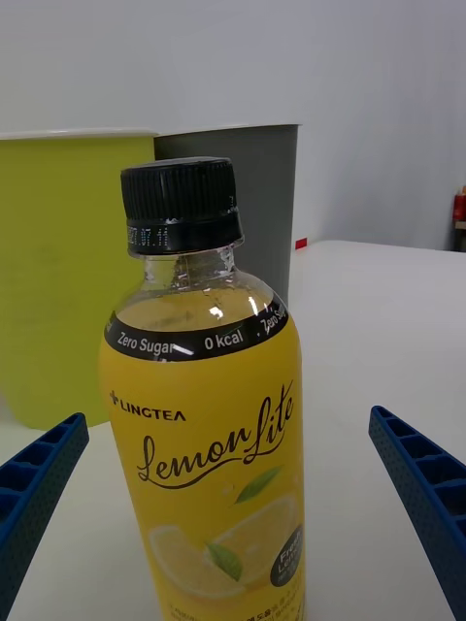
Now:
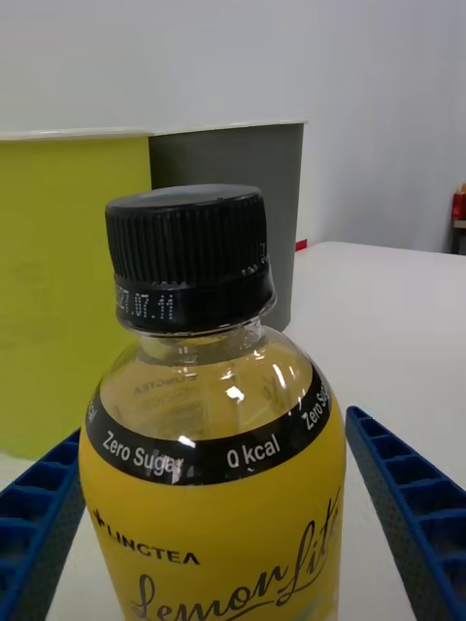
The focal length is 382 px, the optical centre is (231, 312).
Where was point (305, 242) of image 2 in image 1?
[305, 240]
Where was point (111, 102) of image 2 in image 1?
[119, 106]
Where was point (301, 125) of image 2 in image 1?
[295, 127]
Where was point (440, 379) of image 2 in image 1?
[425, 362]
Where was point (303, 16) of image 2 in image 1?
[301, 25]
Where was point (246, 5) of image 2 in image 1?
[246, 15]
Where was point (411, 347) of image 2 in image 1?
[400, 335]
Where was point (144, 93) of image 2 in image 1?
[150, 98]
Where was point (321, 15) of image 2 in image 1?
[319, 23]
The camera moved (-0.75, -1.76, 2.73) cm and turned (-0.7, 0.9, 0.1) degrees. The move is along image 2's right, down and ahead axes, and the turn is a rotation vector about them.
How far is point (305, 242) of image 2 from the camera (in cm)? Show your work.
Same point in image 1: (305, 240)
Lens distortion: small
Corrected for the turn = (305, 240) rotated by (0.7, -0.9, -0.1) degrees = (299, 235)
Parallax in y = 235 - 242 = -7 px, too small to triangulate
Estimated depth ≈ 76.6 cm
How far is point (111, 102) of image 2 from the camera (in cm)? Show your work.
Same point in image 1: (119, 106)
Lens distortion: small
Corrected for the turn = (119, 106) rotated by (0.7, -0.9, -0.1) degrees = (111, 99)
Parallax in y = 99 - 102 = -3 px, too small to triangulate
Estimated depth ≈ 41.9 cm
